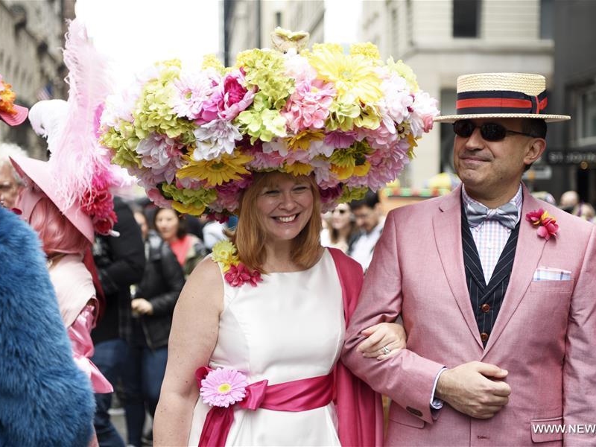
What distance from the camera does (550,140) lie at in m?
23.0

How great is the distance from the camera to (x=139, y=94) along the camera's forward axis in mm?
2934

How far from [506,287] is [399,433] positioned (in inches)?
29.0

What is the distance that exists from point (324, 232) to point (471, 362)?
335 inches

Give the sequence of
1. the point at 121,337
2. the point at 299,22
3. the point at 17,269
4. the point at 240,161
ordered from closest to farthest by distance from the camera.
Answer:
the point at 17,269 → the point at 240,161 → the point at 121,337 → the point at 299,22

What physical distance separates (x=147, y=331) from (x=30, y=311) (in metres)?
3.76

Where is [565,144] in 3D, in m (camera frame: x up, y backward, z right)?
(2.18, -21.95, 7.32)

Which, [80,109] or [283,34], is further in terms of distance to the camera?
[80,109]

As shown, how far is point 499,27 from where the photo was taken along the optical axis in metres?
25.7

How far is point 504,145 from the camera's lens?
320 cm

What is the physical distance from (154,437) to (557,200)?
65.2 feet

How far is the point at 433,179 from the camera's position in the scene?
41.0ft

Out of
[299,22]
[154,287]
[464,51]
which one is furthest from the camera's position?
[299,22]

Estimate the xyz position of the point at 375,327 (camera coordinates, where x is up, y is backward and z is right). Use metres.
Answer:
(-0.41, -3.19, 0.31)

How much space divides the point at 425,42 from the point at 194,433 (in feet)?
77.1

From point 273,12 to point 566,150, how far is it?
39.7m

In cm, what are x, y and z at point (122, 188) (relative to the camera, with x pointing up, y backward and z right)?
(19, -427, -93)

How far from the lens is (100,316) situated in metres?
4.48

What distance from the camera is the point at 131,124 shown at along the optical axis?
9.74ft

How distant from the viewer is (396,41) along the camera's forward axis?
28895 millimetres

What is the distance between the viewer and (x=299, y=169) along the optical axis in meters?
3.17

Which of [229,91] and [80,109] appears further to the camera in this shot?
[80,109]

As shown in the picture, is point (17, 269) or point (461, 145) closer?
point (17, 269)
